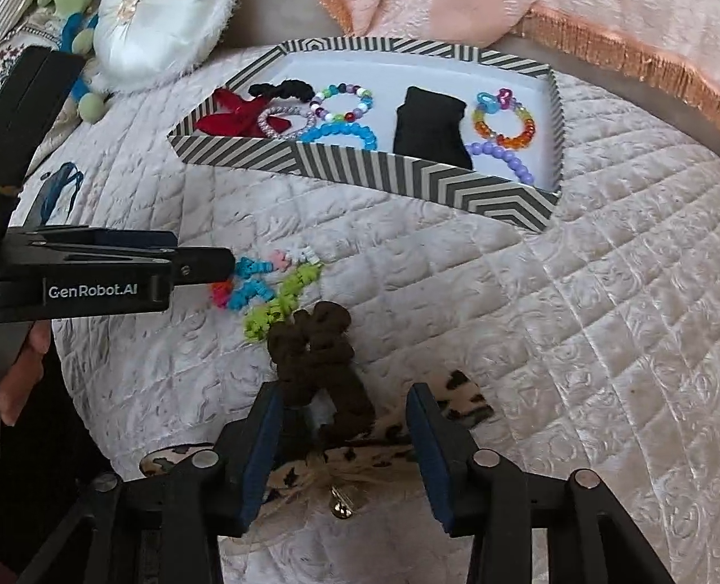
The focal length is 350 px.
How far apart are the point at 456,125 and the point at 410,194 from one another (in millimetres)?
68

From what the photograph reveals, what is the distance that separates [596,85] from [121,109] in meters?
0.768

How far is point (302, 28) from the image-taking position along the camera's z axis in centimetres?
48.9

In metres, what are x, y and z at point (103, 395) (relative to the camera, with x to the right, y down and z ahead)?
(-0.178, 0.071, 0.186)

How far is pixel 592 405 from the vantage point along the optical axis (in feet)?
0.477

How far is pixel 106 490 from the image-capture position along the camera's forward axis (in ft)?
0.180

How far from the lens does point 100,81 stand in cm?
48.4

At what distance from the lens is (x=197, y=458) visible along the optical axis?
0.070 m

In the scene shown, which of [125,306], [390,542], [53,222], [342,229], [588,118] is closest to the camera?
[125,306]

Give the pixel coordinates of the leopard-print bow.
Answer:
[391,445]

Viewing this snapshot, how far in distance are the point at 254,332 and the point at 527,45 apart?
0.470 m

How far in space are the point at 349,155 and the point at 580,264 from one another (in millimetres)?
166

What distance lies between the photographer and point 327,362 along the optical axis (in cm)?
15.0

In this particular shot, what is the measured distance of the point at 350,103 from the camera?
0.308m

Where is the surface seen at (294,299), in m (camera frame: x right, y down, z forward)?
(-0.036, 0.004, 0.192)

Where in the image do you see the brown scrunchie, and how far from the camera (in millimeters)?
(322, 355), 151 millimeters

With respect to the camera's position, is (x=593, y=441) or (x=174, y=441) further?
(x=174, y=441)

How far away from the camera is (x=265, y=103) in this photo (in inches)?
12.28

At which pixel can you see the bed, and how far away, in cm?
(589, 355), 16.0 cm

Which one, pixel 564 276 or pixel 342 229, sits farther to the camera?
pixel 342 229
